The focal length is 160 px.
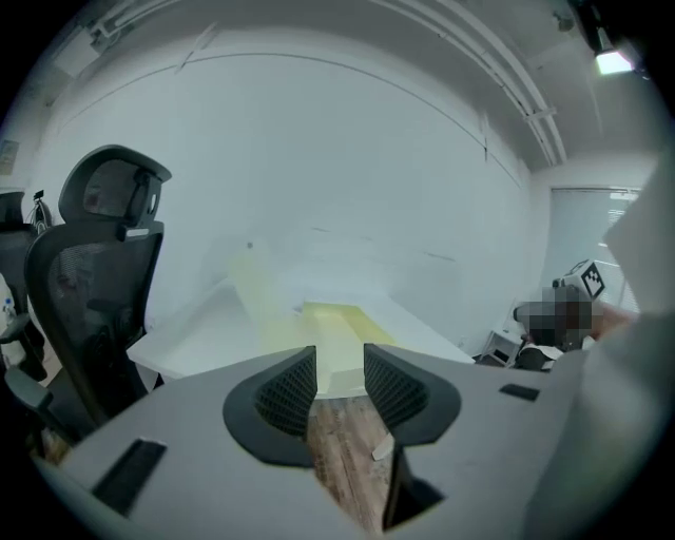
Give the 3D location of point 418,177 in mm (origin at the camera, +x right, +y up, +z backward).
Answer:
(494, 572, -859)

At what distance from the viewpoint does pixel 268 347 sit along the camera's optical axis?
34.0cm

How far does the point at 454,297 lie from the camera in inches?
44.20

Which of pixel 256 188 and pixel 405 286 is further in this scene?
pixel 405 286

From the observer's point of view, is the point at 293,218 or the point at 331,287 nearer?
the point at 293,218

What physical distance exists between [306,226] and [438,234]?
2.813ft

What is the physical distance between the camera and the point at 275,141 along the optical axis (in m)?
0.663

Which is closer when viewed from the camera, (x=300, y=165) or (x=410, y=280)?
(x=300, y=165)

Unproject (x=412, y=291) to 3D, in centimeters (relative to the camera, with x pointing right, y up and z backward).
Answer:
(49.4, -15.3, -100.5)

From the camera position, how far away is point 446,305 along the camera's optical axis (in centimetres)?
111.7

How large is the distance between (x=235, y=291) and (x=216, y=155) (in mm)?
722

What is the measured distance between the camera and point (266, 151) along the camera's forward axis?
26.17 inches

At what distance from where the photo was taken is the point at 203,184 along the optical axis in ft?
2.039

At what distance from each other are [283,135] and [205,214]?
22.72 inches

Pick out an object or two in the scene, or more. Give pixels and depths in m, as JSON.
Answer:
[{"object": "folder", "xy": [332, 322], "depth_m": 0.523}]

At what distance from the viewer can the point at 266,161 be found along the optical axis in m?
0.677

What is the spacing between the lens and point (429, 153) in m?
0.841

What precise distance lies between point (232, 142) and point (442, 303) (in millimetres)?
1720
